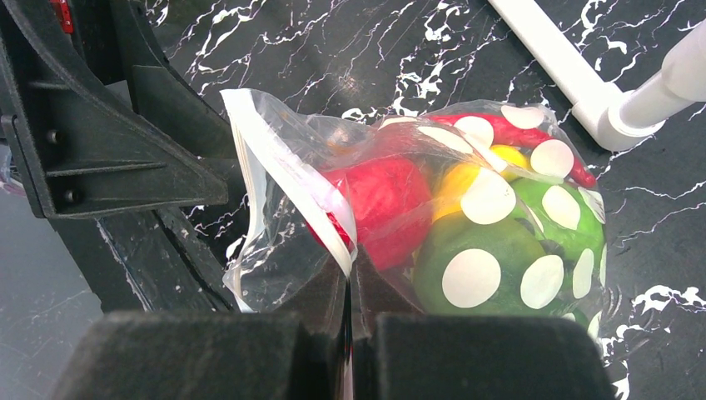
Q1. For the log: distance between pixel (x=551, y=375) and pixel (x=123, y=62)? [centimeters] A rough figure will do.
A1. ~28 cm

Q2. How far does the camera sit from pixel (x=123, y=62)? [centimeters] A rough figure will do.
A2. ~23 cm

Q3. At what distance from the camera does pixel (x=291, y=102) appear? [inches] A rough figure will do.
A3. ~15 in

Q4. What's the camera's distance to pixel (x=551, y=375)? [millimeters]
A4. ~31 mm

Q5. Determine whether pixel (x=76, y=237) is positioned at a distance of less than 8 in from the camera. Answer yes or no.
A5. No

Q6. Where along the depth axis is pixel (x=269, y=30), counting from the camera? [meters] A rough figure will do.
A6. ~0.40 m

